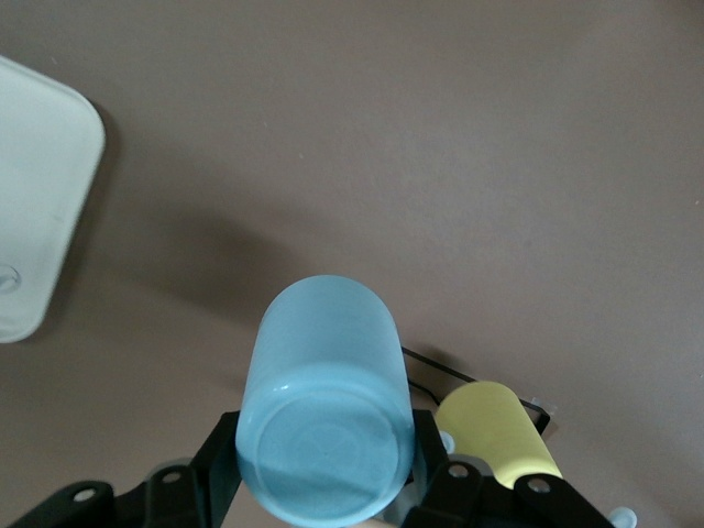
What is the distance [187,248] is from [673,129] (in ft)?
1.510

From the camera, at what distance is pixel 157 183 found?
0.355 meters

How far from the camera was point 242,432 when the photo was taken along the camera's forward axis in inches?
5.01

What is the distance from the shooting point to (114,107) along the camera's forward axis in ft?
1.112

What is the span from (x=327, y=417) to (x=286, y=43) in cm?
31.9

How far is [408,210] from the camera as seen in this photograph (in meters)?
0.385

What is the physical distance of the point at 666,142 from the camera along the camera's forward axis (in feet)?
1.311

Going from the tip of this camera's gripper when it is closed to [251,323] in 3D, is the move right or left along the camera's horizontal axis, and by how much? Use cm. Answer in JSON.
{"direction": "left", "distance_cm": 8.5}

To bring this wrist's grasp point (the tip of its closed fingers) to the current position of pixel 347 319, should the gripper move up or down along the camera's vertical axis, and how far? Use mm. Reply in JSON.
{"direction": "up", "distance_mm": 43}

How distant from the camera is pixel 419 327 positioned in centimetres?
41.0

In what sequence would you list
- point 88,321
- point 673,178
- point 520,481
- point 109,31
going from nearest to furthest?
point 520,481 < point 109,31 < point 88,321 < point 673,178

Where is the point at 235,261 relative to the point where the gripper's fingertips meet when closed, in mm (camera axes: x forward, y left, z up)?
(212, 95, 69)

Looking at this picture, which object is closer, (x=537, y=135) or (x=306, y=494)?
(x=306, y=494)

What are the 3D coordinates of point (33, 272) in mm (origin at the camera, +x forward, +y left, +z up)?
(356, 271, -3)

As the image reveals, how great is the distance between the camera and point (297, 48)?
345mm

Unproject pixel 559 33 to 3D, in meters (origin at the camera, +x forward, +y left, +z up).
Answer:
(0.367, -0.177, 0.204)

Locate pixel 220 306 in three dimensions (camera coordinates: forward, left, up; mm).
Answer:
(383, 121, -34)

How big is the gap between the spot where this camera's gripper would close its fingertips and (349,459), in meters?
0.038

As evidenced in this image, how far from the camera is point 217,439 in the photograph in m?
0.136

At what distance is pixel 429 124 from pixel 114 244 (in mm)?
290

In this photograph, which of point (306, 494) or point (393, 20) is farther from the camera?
point (393, 20)

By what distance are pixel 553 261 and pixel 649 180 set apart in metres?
0.119

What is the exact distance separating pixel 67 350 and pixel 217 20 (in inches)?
12.15

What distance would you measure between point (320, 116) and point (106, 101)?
171mm

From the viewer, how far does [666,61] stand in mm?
383

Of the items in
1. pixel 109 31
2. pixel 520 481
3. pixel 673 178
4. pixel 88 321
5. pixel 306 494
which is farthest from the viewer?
pixel 673 178

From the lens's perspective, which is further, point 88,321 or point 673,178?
point 673,178
